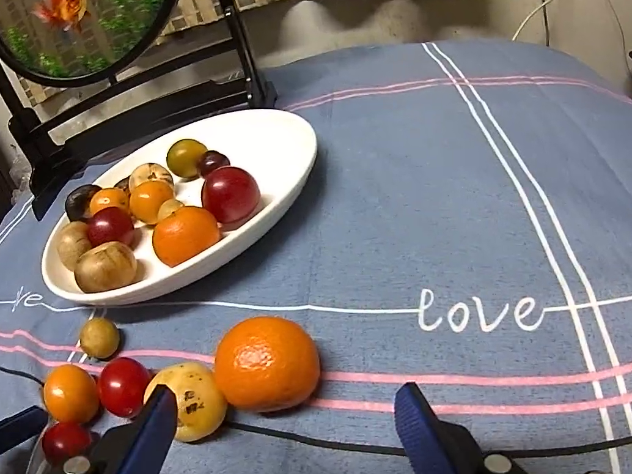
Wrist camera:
How wide must the gripper open to fit around the orange at (267, 361), in millimetres? No need to be exact.
Answer:
about 44 mm
Estimate depth: the red fruit at (124, 380). Report lengths in millimetres. No need to be exact.
Answer:
about 176 mm
How far apart, point to point, are the white plate at (270, 143) and the red fruit at (124, 380), in millimetres? No need to be exact.
Answer:
about 236 mm
If you measured from the camera, would the white plate or the orange at (267, 361) be closer?
Answer:
the orange
